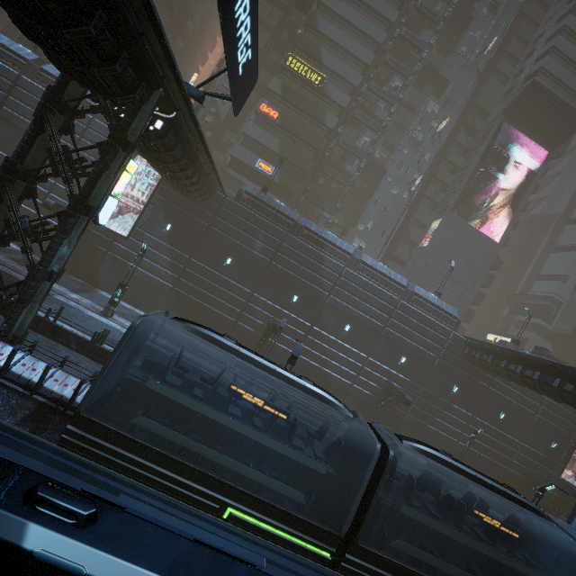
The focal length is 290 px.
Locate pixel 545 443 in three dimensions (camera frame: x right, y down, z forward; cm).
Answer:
(2573, 1549, 2873)

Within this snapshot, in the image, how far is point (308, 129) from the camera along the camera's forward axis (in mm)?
34375

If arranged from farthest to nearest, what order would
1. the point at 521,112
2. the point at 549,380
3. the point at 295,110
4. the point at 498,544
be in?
the point at 521,112
the point at 295,110
the point at 549,380
the point at 498,544

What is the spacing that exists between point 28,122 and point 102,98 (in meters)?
19.6

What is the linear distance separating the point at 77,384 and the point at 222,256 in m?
15.6

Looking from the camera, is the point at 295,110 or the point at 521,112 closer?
the point at 295,110

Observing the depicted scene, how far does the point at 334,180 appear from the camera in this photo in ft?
120

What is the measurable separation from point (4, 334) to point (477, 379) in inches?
1341

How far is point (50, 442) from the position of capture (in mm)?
9445

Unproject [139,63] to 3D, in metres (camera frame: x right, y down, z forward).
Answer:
(-4.73, -7.13, 9.15)

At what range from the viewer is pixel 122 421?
884cm

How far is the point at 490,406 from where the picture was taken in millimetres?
27938

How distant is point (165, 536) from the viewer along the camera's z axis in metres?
2.38

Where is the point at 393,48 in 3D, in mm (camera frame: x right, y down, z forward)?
(14286, -32402, 38906)

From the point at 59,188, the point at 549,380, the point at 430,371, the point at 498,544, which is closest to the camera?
the point at 498,544

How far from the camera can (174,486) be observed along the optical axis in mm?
7582

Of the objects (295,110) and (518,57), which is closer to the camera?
(295,110)

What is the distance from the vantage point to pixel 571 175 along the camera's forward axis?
59.5 meters

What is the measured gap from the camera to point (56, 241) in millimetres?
10758

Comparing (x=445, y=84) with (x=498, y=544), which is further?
(x=445, y=84)

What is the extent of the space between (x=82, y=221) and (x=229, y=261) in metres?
13.6

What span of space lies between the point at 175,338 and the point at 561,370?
2657cm

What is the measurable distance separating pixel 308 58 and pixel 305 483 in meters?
42.1
